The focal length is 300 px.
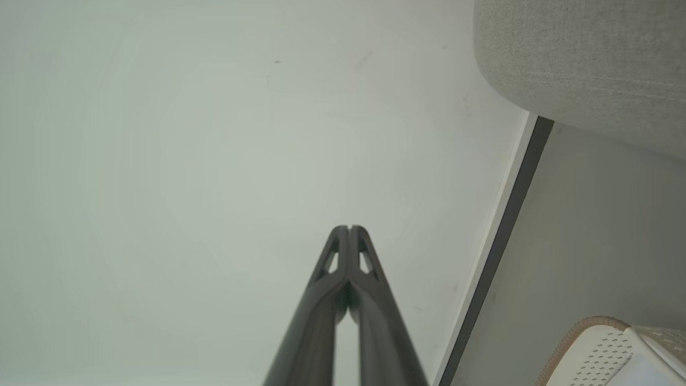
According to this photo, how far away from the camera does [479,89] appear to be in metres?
0.605

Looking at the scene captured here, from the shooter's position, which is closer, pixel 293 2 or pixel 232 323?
pixel 293 2

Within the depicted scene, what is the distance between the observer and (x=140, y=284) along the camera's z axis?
2.462 ft

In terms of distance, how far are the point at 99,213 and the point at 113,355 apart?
19.74 inches

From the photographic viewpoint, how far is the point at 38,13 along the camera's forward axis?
0.517 metres

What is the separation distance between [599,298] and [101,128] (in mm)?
1010

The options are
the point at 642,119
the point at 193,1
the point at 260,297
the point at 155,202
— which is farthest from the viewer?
the point at 260,297

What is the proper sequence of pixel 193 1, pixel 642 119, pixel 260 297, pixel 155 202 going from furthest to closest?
pixel 260 297 > pixel 155 202 > pixel 193 1 > pixel 642 119

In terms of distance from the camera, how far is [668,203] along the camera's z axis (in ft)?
1.307

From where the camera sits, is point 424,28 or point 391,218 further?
point 391,218

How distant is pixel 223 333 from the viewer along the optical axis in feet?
2.729

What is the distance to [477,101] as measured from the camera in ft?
2.017

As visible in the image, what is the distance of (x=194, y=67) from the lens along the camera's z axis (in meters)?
0.569

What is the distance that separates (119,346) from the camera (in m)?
0.830

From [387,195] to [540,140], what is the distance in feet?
1.187

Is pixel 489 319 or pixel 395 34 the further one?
pixel 489 319

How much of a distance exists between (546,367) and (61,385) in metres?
1.359

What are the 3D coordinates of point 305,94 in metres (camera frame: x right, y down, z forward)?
(-0.076, -0.194, 0.595)

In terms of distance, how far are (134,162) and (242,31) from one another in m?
0.356

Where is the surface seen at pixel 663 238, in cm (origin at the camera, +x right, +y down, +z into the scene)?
(47.7, 6.6, 39.8)

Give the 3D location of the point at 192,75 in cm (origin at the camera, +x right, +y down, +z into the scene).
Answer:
(-28.7, -22.2, 57.4)

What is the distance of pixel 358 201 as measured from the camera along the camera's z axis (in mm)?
689

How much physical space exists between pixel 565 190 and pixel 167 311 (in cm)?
102.8
